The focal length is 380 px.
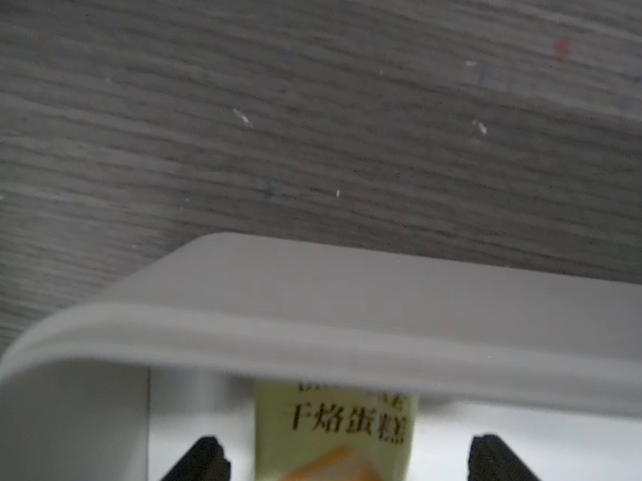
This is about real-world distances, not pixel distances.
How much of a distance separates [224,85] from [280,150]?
2.0 centimetres

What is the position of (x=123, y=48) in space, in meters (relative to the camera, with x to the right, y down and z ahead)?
(-0.048, -0.044, 0.095)

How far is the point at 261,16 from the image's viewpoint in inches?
3.63

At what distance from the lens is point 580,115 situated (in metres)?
0.09

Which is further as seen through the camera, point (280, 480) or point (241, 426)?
point (241, 426)

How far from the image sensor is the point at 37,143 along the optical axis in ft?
0.33

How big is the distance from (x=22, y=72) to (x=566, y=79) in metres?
0.13

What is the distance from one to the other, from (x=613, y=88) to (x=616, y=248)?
39 mm

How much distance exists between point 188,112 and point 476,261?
8.3 centimetres

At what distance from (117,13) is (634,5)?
12.4cm

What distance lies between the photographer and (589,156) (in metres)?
0.10

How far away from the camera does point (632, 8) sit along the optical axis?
88mm

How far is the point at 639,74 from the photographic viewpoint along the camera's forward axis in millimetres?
91

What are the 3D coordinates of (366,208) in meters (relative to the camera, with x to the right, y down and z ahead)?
(0.012, -0.008, 0.099)

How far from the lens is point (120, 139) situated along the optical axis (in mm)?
99

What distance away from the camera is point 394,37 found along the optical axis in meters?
0.09

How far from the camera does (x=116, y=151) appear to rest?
0.326 feet

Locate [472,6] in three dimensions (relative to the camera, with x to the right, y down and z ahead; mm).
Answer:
(36, -52, 90)
